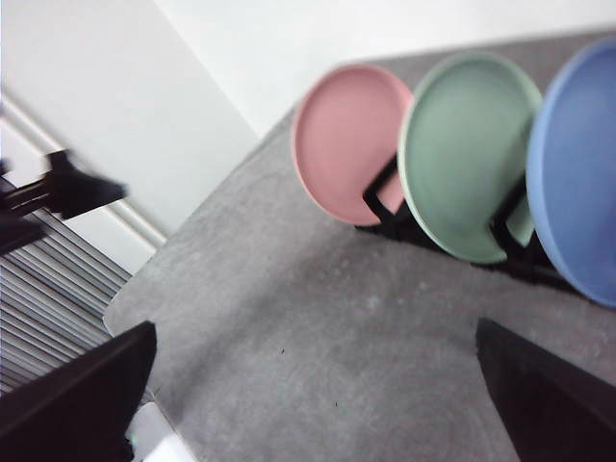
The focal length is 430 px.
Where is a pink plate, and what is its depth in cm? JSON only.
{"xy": [347, 122], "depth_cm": 55.1}
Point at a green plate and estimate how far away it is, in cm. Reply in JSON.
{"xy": [465, 130], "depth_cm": 42.1}
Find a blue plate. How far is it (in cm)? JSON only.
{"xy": [572, 149], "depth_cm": 32.7}
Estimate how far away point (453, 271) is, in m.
0.475
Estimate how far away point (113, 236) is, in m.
1.501
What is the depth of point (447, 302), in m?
0.452
